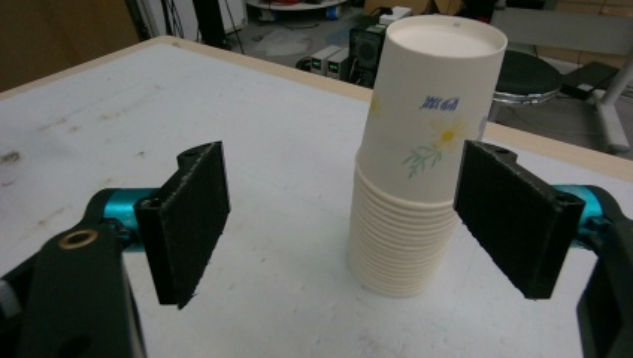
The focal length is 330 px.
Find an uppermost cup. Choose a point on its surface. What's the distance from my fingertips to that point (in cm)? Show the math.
Where the fingertips would meet: at (341, 197), depth ~ 11.2 cm
Uppermost cup: at (442, 49), depth ~ 13.9 cm
Forward = object depth - fingertip depth = 13.9 - 11.2 = 2.7 cm
Right of the fingertips ~ 4.5 cm
Down from the fingertips ~ -6.2 cm
Straight-line distance = sqrt(forward**2 + right**2 + down**2) = sqrt(2.7**2 + 4.5**2 + (-6.2)**2) = 8.1 cm
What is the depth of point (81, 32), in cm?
158.3
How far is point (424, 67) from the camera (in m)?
0.137
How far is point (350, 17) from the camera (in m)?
2.828
